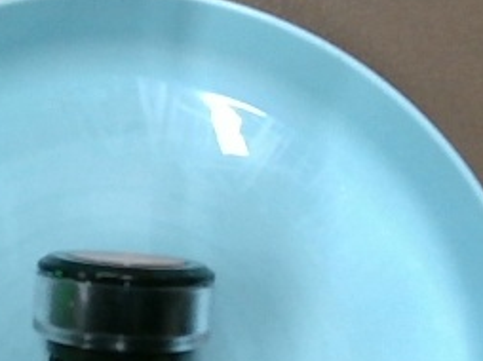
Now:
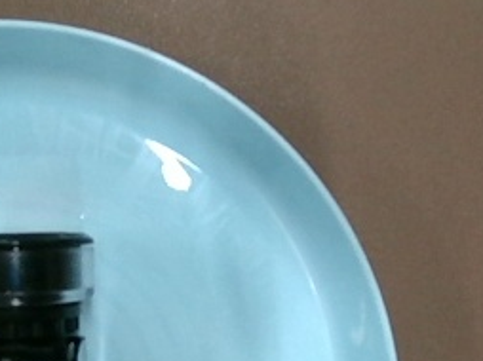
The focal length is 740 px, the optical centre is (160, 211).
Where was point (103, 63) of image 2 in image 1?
[221, 33]
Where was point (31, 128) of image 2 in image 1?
[136, 104]
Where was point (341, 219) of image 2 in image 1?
out of view
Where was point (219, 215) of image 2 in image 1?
[343, 203]
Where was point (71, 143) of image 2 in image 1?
[180, 122]
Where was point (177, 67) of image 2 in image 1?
[308, 37]
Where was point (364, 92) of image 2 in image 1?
out of view
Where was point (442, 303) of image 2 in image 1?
out of view
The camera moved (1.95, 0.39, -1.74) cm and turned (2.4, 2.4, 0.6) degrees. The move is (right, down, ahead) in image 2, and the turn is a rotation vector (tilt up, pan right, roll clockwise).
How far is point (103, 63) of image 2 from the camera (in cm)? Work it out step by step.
Same point in image 1: (221, 33)
Lens distortion: small
Without the rotation = (221, 33) rotated by (-2.4, -2.4, -0.6) degrees = (188, 65)
Disparity in x = 188 - 103 = 85 px
Pixels from centre = 188 - 160 = 28 px
Depth = (focal length * move right - pixels from centre * move ahead) / disparity = (740 * 1.95 - 28 * (-1.74)) / 85 = (1443 - (-48.72)) / 85 = 1491.72 / 85 = 17.5 cm
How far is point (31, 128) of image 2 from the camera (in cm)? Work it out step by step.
Same point in image 1: (136, 104)
Lens distortion: small
Without the rotation = (136, 104) rotated by (-2.4, -2.4, -0.6) degrees = (104, 136)
Disparity in x = 104 - 31 = 73 px
Pixels from centre = 104 - 160 = -56 px
Depth = (focal length * move right - pixels from centre * move ahead) / disparity = (740 * 1.95 - (-56) * (-1.74)) / 73 = (1443 - 97.44) / 73 = 1345.56 / 73 = 18.4 cm
